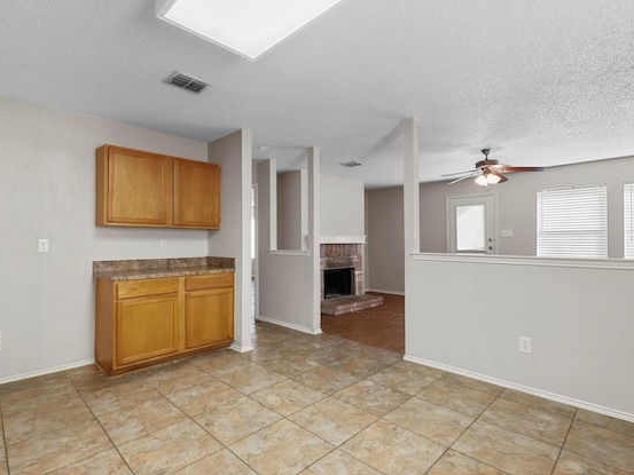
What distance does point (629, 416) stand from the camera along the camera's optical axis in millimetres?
2416

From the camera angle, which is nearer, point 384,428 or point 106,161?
point 384,428

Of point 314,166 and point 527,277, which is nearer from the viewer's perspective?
point 527,277

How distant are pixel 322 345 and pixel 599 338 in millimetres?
2488

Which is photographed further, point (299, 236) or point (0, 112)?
point (299, 236)

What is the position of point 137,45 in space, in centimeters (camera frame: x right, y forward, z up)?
(-113, 211, 121)

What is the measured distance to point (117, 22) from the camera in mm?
1889

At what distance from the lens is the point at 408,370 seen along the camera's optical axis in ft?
10.7

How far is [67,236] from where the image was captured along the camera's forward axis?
3.17 meters

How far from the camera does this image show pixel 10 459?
184 cm

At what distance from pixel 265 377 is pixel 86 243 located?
2.17 meters

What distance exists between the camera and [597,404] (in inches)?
99.8

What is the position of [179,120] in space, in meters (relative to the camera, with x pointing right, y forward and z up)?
(-1.41, 3.47, 1.20)

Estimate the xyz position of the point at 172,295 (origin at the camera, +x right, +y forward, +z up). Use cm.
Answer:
(-141, 331, -57)

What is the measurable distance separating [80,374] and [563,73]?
4.67 m

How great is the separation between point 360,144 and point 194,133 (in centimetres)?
206

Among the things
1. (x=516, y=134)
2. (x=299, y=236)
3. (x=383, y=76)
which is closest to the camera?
(x=383, y=76)

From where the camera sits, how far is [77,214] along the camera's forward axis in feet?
10.6

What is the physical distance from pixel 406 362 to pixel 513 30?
2.86 m

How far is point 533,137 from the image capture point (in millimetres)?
4283

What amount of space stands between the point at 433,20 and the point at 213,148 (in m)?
2.97

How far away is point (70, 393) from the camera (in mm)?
2650

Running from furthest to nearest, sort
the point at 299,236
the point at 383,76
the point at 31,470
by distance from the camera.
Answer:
the point at 299,236, the point at 383,76, the point at 31,470
